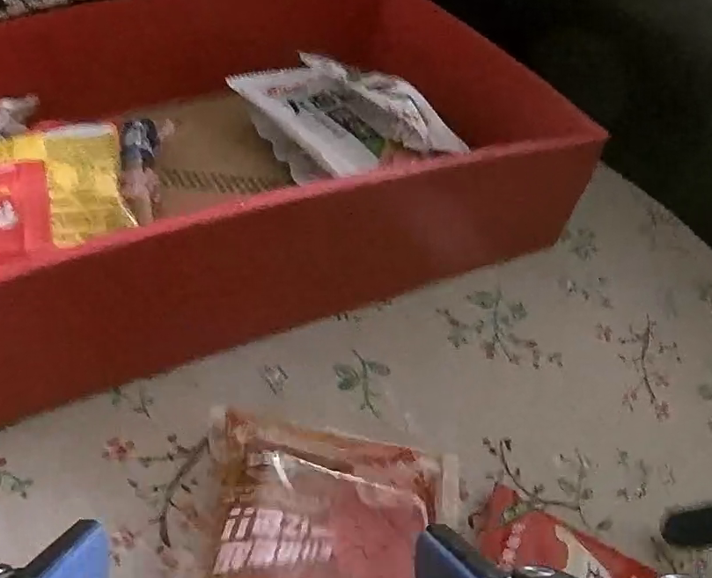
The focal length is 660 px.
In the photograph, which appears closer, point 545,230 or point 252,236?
point 252,236

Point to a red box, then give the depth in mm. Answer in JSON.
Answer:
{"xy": [256, 281], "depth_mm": 223}

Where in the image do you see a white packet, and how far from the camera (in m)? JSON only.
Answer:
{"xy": [344, 120], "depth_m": 0.314}

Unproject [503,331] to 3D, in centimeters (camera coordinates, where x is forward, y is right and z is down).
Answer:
(28.2, 6.5, 1.7)

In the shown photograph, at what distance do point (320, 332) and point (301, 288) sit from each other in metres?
0.027

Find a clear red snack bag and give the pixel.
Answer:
(318, 563)

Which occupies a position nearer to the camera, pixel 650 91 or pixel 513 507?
pixel 513 507

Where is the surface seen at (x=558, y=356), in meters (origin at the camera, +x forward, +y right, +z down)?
(0.280, 0.090, 0.028)

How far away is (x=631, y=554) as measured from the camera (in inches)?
8.90

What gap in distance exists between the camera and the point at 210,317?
8.80 inches

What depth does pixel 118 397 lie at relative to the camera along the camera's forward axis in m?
0.221

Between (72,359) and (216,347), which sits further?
(216,347)

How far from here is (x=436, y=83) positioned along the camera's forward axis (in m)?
0.363

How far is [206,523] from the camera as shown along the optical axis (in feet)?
0.652

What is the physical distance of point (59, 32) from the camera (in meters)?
0.290

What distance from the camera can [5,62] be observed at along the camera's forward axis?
0.928 feet

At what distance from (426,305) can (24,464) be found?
173 mm

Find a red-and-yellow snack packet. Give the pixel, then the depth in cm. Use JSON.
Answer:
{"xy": [36, 184], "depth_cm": 22.3}

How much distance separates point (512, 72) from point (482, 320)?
5.10 inches

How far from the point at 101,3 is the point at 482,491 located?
0.941 feet

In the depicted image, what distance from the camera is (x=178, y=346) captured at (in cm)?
22.4
